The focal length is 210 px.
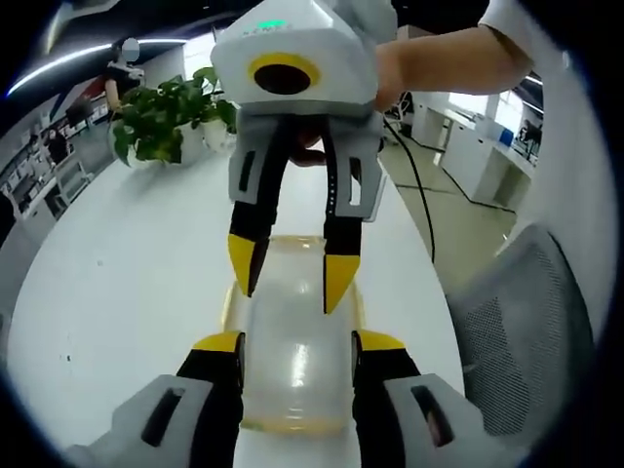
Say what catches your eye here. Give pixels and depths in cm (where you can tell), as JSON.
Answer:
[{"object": "white table", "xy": [117, 292]}, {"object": "grey mesh chair", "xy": [517, 331]}, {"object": "black cable", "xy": [419, 185]}, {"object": "potted plant", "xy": [166, 123], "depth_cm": 35.3}, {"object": "clear plastic container", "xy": [292, 375]}]

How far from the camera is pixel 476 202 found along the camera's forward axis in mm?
1851

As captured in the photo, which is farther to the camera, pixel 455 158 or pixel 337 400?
pixel 455 158

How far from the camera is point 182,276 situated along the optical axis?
0.26 m

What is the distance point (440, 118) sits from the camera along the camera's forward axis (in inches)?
95.86

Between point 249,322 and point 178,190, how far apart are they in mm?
374

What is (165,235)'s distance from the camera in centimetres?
31.2

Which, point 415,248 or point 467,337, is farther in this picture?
point 415,248

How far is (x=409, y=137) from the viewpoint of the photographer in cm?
314.5

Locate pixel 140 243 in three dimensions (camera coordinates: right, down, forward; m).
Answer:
(-0.318, 0.014, 0.297)

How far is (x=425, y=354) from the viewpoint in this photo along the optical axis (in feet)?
0.61

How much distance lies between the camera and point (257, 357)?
18.9 centimetres

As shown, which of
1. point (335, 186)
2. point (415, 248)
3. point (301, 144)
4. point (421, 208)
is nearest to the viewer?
point (335, 186)

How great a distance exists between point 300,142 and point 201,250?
0.779ft

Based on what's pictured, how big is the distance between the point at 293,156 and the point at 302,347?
7.37 inches

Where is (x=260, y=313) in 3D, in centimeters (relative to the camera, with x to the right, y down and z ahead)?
(-5.6, 9.1, 22.6)

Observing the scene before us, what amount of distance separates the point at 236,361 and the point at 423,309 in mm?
240

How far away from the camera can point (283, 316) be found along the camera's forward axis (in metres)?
0.23
